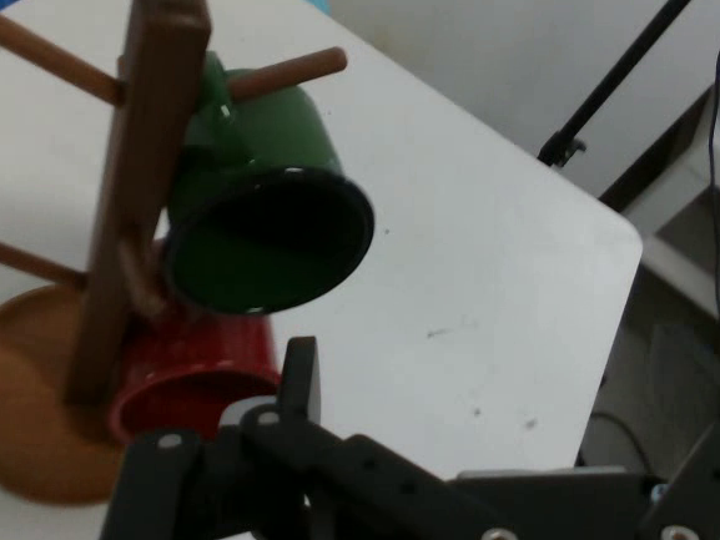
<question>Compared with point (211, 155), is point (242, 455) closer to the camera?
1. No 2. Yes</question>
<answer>2. Yes</answer>
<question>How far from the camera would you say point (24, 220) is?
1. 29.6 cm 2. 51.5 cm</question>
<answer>2. 51.5 cm</answer>
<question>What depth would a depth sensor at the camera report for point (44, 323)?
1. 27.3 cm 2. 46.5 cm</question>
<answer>2. 46.5 cm</answer>
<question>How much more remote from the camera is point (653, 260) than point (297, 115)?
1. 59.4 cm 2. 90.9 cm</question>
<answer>2. 90.9 cm</answer>
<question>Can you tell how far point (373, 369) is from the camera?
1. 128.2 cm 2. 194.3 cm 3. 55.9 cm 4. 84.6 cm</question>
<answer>3. 55.9 cm</answer>
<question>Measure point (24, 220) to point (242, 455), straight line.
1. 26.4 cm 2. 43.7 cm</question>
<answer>2. 43.7 cm</answer>
